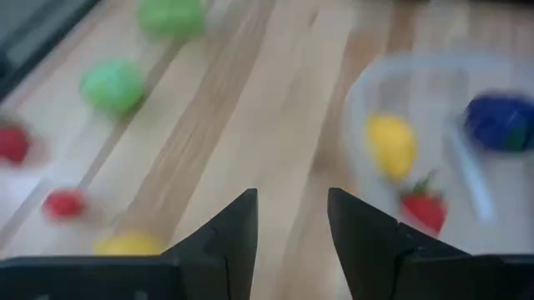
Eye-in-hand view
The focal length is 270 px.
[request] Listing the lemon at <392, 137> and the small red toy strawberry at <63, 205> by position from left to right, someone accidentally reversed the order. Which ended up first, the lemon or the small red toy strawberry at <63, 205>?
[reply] the lemon
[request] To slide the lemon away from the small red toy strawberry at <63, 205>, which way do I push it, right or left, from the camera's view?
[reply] right
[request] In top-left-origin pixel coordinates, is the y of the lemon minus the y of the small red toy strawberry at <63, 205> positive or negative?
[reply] negative
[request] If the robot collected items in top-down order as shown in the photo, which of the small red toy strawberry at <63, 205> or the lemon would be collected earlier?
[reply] the lemon
